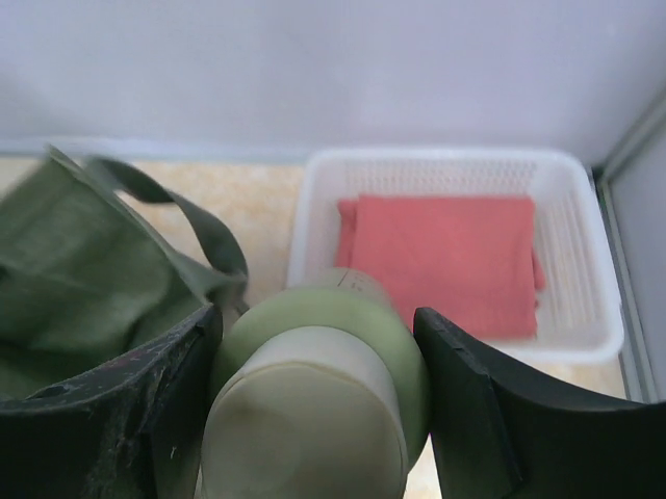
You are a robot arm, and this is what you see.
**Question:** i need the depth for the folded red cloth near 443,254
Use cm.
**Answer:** 53.3 centimetres

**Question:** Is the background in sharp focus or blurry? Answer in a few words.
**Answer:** Blurry, out of focus

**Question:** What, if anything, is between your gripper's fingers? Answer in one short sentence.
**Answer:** A pale, rounded cylindrical object with a greenish band is between my fingers.

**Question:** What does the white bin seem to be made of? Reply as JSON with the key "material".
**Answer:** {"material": "plastic"}

